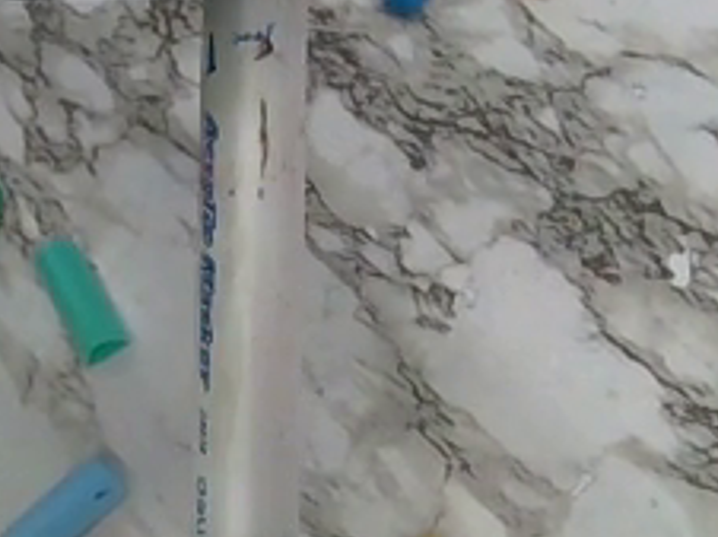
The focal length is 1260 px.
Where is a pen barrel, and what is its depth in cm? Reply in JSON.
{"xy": [246, 287], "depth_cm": 14.4}
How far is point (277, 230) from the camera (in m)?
0.145
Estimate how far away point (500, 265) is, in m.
0.302
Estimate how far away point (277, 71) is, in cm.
14.5
